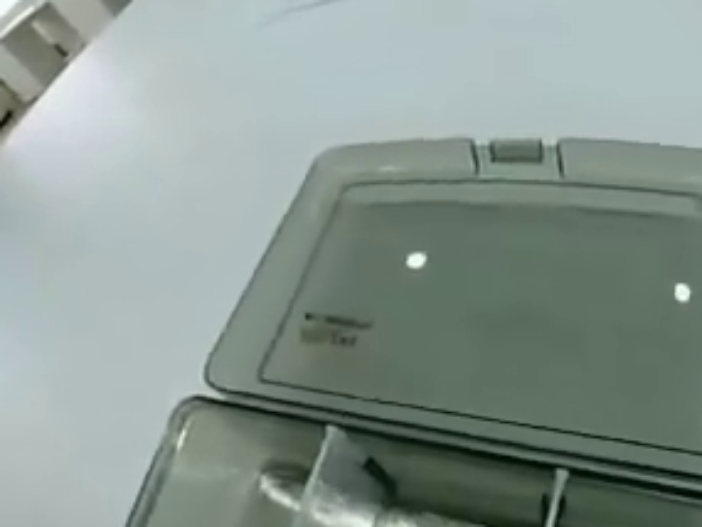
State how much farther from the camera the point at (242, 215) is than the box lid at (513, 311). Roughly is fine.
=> 121 millimeters
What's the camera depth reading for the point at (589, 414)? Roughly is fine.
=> 118 millimeters
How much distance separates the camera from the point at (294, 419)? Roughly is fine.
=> 138 millimeters
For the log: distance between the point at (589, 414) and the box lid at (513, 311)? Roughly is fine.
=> 40 millimeters
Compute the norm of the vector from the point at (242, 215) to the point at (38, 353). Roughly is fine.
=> 153 millimeters
